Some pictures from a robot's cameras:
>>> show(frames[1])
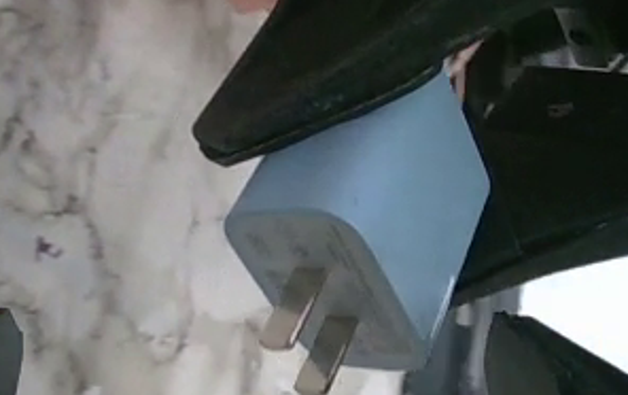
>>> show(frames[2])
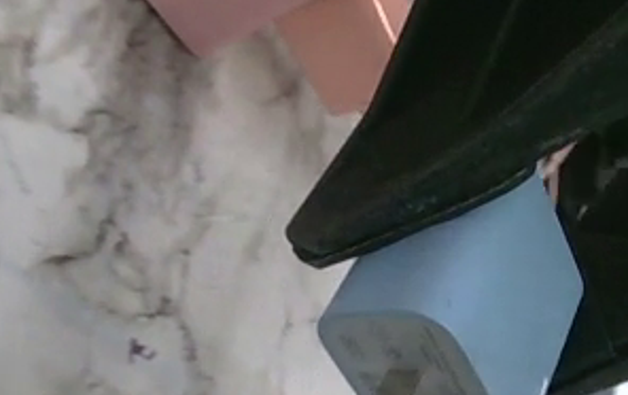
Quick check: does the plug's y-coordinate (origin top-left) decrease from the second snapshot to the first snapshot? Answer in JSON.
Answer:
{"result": "yes"}
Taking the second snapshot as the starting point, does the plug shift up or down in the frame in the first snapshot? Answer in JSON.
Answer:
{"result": "up"}
